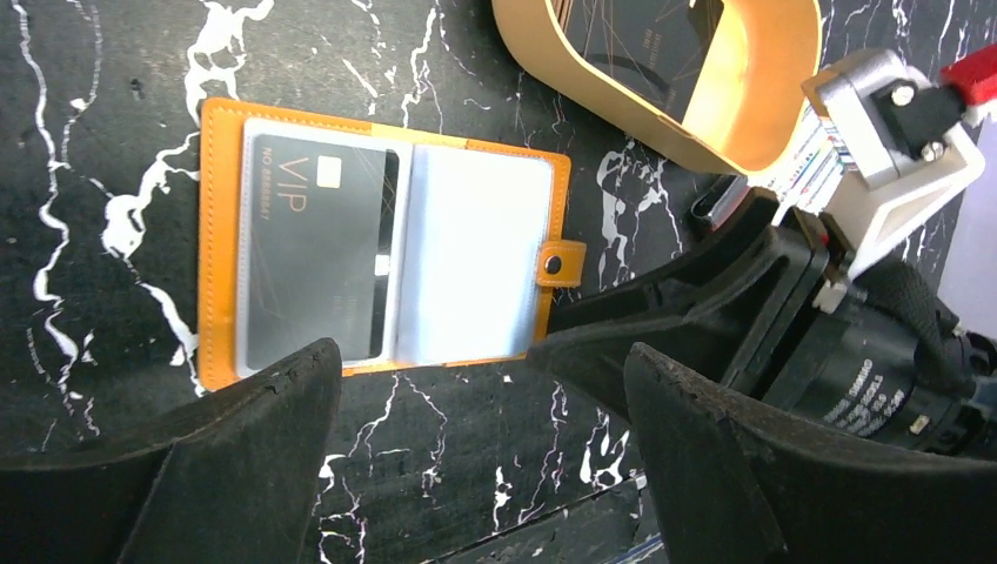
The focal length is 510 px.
(1) If an object at the centre and the tan tray near column 731, row 135 were listed from left to right, would the tan tray near column 731, row 135 be listed before or after the centre object?
Solution: After
(2) If only the right half of the picture were kept, would the black credit card near column 320, row 187 be cropped out?
Solution: Yes
(3) Suppose the tan tray near column 731, row 135 gets flicked horizontally so it leaves the picture as soon as possible. Does it go left or right?
Solution: Right
